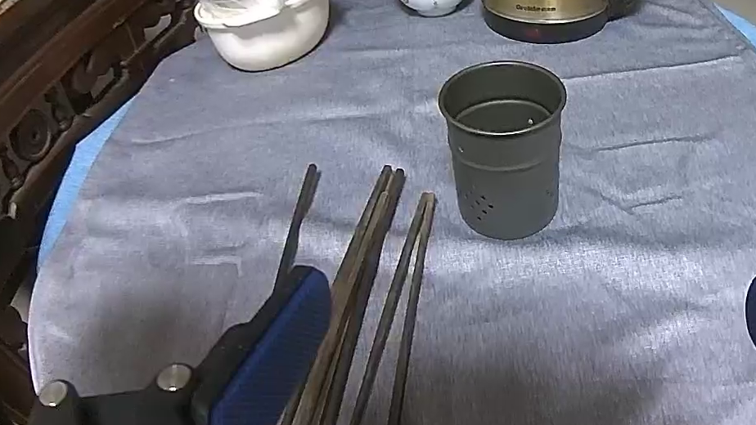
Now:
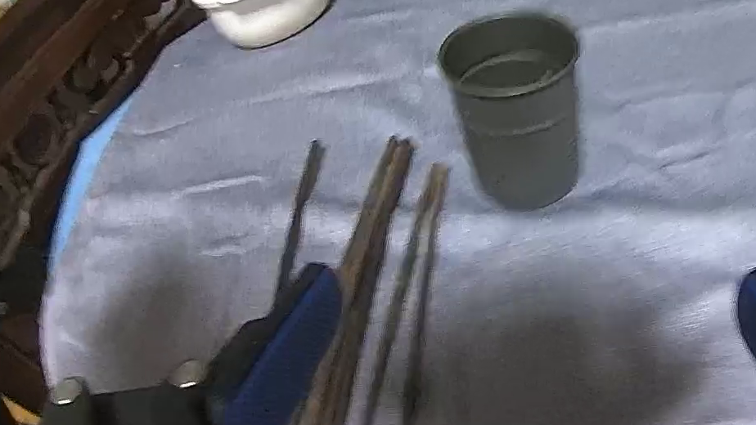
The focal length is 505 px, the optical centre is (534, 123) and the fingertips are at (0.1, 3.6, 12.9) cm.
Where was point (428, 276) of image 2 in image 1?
[416, 293]
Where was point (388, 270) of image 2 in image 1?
[379, 287]
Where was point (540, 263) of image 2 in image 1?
[518, 287]
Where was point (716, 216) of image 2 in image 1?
[678, 253]
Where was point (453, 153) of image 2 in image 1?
[441, 184]
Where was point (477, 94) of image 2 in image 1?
[472, 132]
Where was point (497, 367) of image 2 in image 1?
[476, 376]
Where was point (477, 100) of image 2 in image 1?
[471, 138]
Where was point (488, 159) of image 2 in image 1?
[474, 192]
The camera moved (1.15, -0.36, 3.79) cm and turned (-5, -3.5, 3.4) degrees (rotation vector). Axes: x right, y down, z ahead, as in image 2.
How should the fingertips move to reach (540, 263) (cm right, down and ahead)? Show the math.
Match in image 1: (518, 287)
Lens distortion: too large to triangulate
Depth: about 29.6 cm
Right of the camera: about 0.4 cm
Down from the camera: about 8.4 cm
Offset = (right, down, depth) - fingertips = (0.4, 8.4, 29.6) - (0.1, 3.6, 12.9) = (0.3, 4.8, 16.7) cm
Between the fingers? no
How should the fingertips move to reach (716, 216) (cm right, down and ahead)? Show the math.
Match in image 1: (678, 253)
Lens distortion: too large to triangulate
Depth: about 30.4 cm
Right of the camera: about 11.6 cm
Down from the camera: about 6.0 cm
Offset = (right, down, depth) - fingertips = (11.6, 6.0, 30.4) - (0.1, 3.6, 12.9) = (11.5, 2.4, 17.5) cm
Between the fingers? no
